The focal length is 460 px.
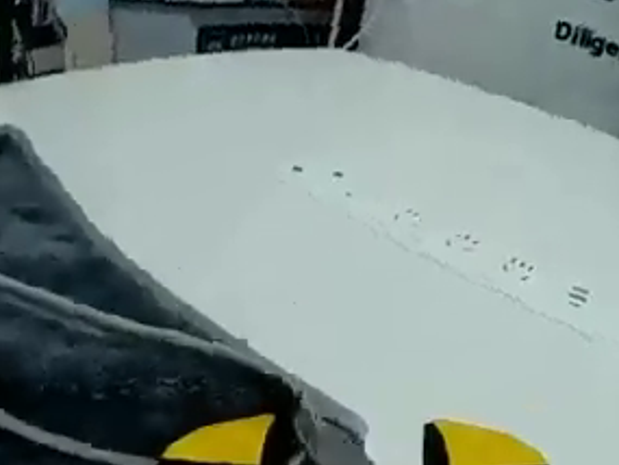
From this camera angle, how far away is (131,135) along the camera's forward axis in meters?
0.416

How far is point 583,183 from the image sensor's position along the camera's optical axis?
1.459 feet

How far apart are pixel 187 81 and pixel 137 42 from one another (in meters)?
1.941

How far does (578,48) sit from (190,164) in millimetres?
2588

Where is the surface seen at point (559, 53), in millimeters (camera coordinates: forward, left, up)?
(2203, -1423, 1025)

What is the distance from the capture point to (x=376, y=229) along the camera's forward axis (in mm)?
310

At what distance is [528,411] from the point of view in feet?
0.584

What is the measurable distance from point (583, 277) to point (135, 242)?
0.297 m

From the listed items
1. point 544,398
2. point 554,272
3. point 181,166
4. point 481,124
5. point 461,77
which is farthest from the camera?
point 461,77

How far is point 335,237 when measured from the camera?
29.6 centimetres

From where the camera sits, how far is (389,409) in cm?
18.0

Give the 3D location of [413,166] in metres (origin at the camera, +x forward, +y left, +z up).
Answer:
(0.422, -0.098, 0.062)

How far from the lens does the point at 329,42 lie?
2.473 meters

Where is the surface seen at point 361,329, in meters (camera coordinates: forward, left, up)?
(0.223, -0.025, -0.048)

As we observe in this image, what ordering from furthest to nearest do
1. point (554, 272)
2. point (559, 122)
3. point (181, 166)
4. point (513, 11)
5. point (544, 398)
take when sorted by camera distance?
point (513, 11)
point (559, 122)
point (181, 166)
point (554, 272)
point (544, 398)

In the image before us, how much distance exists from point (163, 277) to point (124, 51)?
8.301 feet

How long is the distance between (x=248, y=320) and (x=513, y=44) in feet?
8.749

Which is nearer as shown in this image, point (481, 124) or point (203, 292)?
point (203, 292)

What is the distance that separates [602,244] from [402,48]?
261.7 centimetres

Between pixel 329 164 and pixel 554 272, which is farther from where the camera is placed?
pixel 329 164

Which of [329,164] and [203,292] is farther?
[329,164]

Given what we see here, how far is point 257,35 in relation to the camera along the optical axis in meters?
2.182

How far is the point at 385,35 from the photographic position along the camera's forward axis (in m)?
2.666
